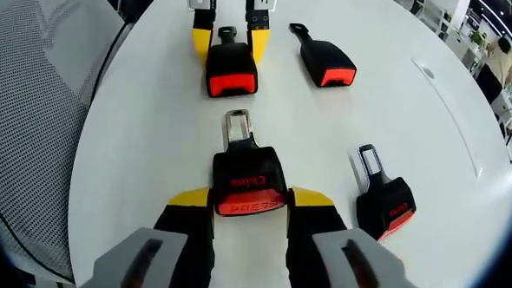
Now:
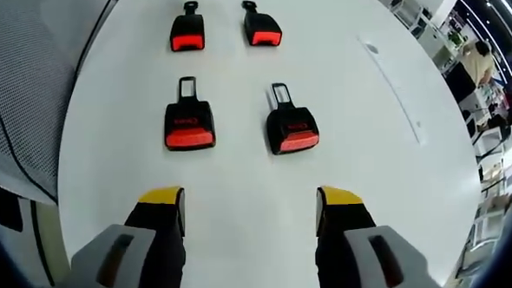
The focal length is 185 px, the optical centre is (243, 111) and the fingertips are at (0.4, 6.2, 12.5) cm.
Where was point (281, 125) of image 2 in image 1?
[382, 212]
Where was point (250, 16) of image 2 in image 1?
[309, 47]
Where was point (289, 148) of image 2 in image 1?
[388, 236]
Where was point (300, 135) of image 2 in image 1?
[401, 220]
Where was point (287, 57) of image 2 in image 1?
[363, 100]
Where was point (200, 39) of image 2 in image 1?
[250, 80]
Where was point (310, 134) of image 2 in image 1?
[409, 214]
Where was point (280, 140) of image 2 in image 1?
[381, 231]
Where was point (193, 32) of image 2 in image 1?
[239, 70]
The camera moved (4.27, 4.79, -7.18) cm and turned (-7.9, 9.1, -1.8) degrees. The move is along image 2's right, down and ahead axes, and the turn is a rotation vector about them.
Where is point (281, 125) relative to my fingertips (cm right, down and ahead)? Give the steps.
Same point in image 1: (382, 212)
Lens distortion: too large to triangulate
Depth by eye ≈ 18.4 cm
Right of the camera = (x - centre x) × depth / focal length = (281 - 243) × 18.4 / 185 = 3.8 cm
Down from the camera = (y - centre y) × depth / focal length = (125 - 111) × 18.4 / 185 = 1.4 cm
Offset = (right, down, depth) - fingertips = (3.8, 1.4, 18.4) - (0.4, 6.2, 12.5) = (3.4, -4.8, 5.9) cm
Between the fingers? no
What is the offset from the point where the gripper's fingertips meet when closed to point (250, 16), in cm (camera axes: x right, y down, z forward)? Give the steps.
Same point in image 1: (309, 47)
Lens distortion: too large to triangulate
Depth by eye ≈ 27.9 cm
Right of the camera ≈ 1.1 cm
Down from the camera ≈ -15.9 cm
Offset = (right, down, depth) - fingertips = (1.1, -15.9, 27.9) - (0.4, 6.2, 12.5) = (0.7, -22.1, 15.4) cm
Between the fingers? no
